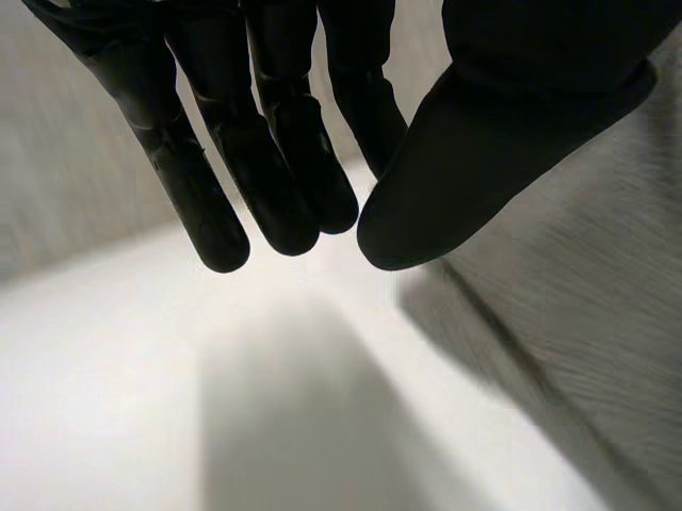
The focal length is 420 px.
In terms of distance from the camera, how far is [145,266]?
496mm

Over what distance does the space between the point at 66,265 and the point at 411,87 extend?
1.949 ft

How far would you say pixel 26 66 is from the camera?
0.519 metres

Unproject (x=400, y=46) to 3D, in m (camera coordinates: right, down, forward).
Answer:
(0.090, -0.332, 0.647)

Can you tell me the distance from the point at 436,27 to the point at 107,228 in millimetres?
590

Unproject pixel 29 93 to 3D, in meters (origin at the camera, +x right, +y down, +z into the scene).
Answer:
(-0.399, -0.212, 0.529)

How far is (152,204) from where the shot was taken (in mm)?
614

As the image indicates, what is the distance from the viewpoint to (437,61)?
0.674 meters

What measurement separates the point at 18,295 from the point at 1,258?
3.66 inches

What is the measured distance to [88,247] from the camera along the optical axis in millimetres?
607

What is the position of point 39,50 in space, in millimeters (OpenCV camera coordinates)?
(-377, -261, 518)

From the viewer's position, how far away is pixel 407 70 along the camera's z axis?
66.4 centimetres

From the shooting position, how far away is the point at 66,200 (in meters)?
0.580

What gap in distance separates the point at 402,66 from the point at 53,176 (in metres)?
0.533

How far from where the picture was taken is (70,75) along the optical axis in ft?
1.756

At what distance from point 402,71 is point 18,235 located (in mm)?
612

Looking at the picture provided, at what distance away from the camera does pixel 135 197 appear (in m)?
0.605

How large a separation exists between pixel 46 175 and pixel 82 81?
5.34 inches
